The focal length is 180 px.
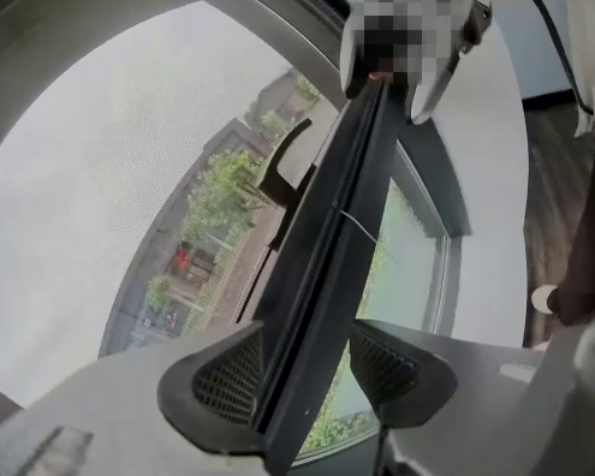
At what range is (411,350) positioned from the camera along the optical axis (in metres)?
0.052

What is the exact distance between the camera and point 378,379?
6.7cm

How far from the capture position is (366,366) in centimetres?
7.7

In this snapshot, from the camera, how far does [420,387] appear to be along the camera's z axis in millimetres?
42

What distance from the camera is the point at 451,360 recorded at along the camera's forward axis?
0.040 m

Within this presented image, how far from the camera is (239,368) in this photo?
6.8 cm

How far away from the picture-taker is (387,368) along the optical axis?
0.060 metres

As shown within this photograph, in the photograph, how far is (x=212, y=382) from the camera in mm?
50
